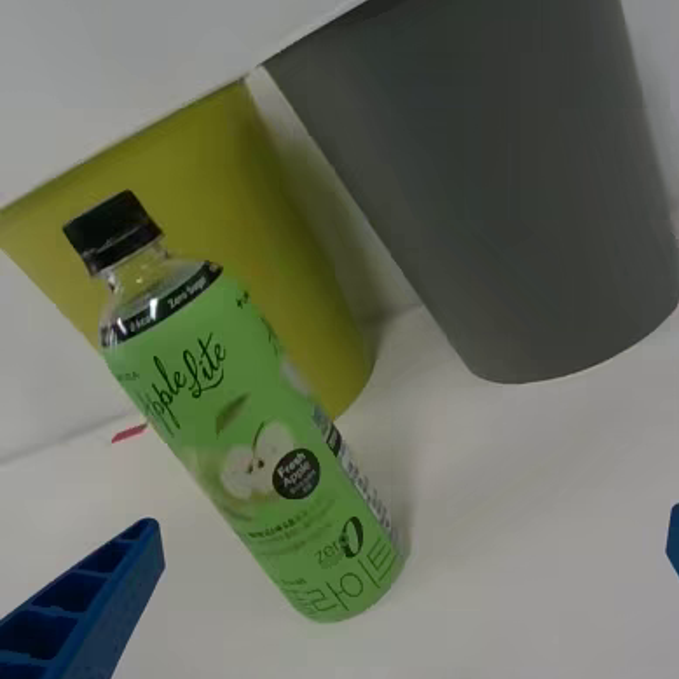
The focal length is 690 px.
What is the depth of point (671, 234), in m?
0.411
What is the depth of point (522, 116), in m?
0.328
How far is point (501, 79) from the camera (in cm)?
31.8
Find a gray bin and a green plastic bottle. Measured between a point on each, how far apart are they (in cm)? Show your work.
Gray bin: at (501, 128), depth ≈ 33.0 cm
Green plastic bottle: at (196, 353), depth ≈ 25.7 cm
Difference across the image ≈ 16.3 cm
Depth difference = 33.0 − 25.7 = 7.3 cm
Distance = √(difference across the image² + depth difference²) = √(16.3² + 7.3²) = 17.9 cm
